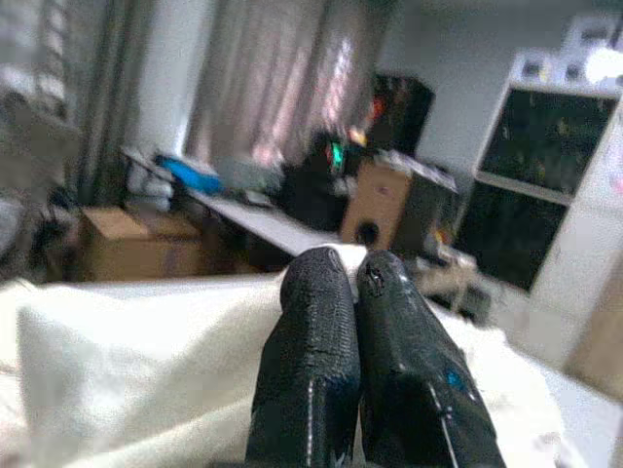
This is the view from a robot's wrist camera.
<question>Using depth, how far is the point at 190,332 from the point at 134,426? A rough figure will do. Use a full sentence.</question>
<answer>Going straight from the point at 190,332 to the point at 134,426 covers 3cm.</answer>
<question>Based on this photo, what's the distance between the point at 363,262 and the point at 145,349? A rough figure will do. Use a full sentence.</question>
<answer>Measured in 3D, the distance from the point at 363,262 to the point at 145,349 is 6cm.</answer>
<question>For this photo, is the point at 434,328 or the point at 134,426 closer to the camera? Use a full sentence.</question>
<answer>From the camera's viewpoint, the closer of the point at 434,328 and the point at 134,426 is the point at 434,328.</answer>
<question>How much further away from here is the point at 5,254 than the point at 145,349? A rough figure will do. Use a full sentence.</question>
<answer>The difference in camera distance, the point at 5,254 minus the point at 145,349, is 89cm.</answer>
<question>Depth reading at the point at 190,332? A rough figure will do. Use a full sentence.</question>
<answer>Looking through the camera, the point at 190,332 is about 10cm away.</answer>
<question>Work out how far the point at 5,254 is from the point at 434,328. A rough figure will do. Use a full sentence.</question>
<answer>A string stretched from the point at 5,254 to the point at 434,328 would measure 122cm.</answer>
